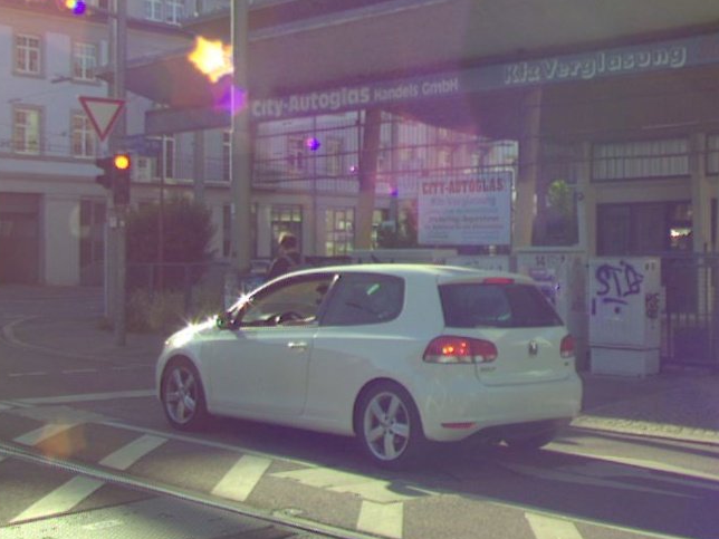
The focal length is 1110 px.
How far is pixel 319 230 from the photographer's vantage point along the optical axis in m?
69.4

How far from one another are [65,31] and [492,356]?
53.8 m

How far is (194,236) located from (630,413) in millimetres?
18514

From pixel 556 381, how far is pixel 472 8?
781 cm

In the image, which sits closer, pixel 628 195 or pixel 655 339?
pixel 655 339

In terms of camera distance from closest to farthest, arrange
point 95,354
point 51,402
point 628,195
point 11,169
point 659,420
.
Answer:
point 659,420 → point 51,402 → point 95,354 → point 628,195 → point 11,169

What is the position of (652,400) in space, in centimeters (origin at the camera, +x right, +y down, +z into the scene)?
(311, 134, 1153)

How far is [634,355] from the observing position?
42.8ft

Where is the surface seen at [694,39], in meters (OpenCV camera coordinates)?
(4.19, -2.78, 13.43)

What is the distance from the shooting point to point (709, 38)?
1333cm

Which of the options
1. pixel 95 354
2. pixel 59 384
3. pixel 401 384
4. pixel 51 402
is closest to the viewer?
pixel 401 384

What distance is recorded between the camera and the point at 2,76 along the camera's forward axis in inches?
2190

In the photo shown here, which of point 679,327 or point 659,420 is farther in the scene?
point 679,327

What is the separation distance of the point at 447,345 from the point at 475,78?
902 centimetres

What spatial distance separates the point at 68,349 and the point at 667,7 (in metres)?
11.4

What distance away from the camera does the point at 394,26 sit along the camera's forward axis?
15962 mm

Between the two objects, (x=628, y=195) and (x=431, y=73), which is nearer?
(x=431, y=73)

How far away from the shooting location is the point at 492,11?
14.7m

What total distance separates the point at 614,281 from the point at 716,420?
3183 millimetres

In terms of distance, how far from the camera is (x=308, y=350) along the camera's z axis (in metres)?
8.56

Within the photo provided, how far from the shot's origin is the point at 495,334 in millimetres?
7870

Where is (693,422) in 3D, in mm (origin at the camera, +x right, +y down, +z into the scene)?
(3144, 1390, 10225)

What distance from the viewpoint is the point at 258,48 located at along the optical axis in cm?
1816
